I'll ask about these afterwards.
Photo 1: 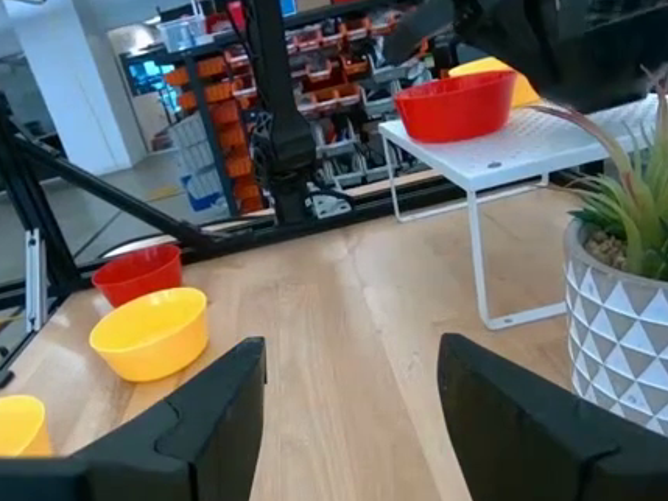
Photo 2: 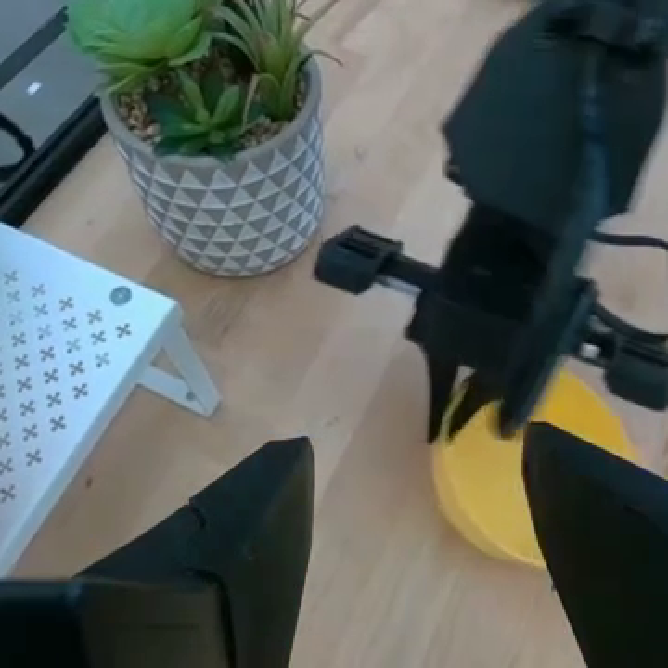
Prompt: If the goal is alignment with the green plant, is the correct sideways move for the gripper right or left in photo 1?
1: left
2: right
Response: 2: right

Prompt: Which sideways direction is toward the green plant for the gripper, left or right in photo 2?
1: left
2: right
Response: 1: left

